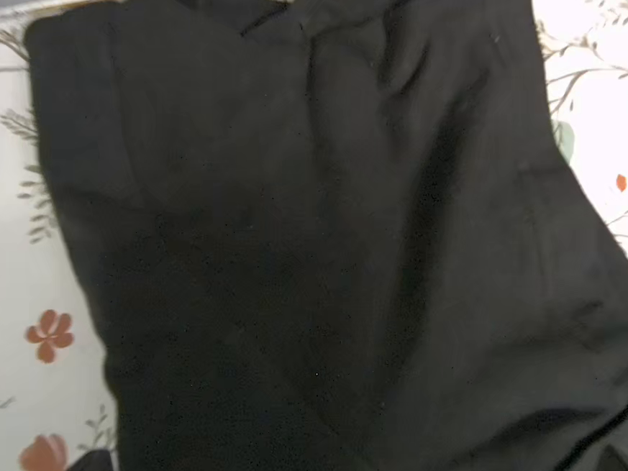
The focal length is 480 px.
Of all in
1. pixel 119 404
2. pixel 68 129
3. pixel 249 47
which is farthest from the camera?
pixel 249 47

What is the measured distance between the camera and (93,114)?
189 millimetres

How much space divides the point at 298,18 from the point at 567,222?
0.145 metres

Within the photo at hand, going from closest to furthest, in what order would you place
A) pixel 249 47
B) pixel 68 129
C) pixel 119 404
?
pixel 119 404 < pixel 68 129 < pixel 249 47

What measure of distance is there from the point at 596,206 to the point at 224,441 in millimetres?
182

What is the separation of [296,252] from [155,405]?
6.6 cm

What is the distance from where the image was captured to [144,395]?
0.529 ft

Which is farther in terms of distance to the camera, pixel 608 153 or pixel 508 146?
pixel 608 153

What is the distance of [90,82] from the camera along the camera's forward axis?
0.629 ft

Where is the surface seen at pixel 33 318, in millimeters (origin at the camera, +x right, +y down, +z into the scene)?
(-104, 28, 193)

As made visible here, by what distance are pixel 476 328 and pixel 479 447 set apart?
1.47 inches

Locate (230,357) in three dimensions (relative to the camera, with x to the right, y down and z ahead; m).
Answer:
(-0.026, 0.037, 0.164)

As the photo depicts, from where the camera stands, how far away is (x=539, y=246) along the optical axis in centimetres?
18.8

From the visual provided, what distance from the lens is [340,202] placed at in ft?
0.644

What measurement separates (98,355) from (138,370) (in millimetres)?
36

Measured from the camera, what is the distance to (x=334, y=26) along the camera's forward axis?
22.1 centimetres

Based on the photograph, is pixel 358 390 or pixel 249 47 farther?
pixel 249 47

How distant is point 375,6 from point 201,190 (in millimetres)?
114

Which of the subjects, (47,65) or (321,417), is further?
(47,65)

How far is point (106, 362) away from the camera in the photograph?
0.551 feet

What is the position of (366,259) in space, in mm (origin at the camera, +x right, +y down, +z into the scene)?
(21, 8, 187)

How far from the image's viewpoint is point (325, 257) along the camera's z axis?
0.610 ft

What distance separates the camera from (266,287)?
17.7 centimetres
